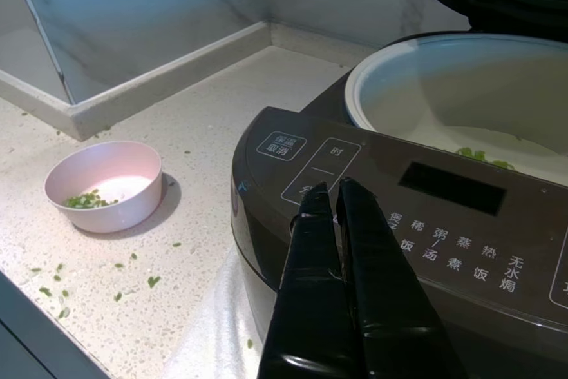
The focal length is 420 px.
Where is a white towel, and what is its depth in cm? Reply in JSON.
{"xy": [210, 371], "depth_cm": 31.9}
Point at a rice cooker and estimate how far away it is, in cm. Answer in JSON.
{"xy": [527, 142], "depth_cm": 40.6}
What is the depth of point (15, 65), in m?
0.584
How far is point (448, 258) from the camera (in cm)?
15.1
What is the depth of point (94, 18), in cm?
52.4
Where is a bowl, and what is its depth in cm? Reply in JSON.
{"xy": [115, 168], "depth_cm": 49.0}
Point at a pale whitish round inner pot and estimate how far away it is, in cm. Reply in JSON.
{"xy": [567, 112], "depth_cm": 36.9}
